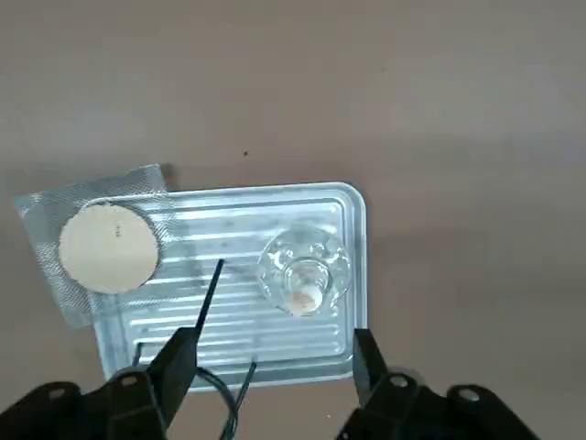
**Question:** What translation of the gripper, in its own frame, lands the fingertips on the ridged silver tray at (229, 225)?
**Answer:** 5.5 cm left / 2.9 cm up / 17.5 cm forward

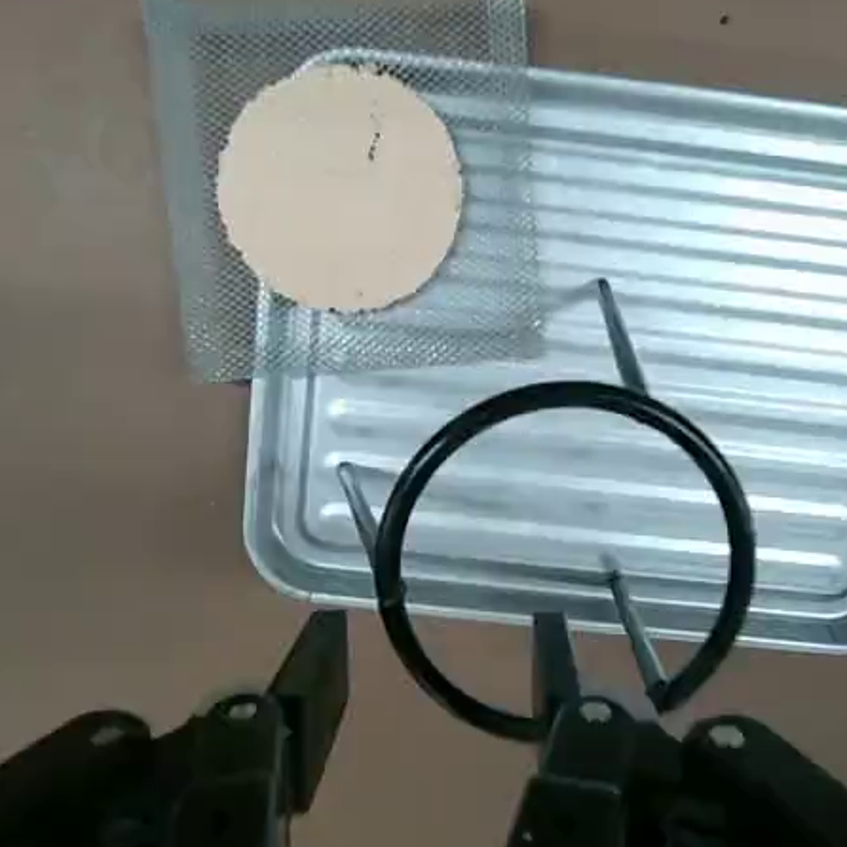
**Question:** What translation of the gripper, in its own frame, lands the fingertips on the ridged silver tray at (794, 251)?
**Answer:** 12.2 cm right / 9.3 cm up / 12.8 cm forward

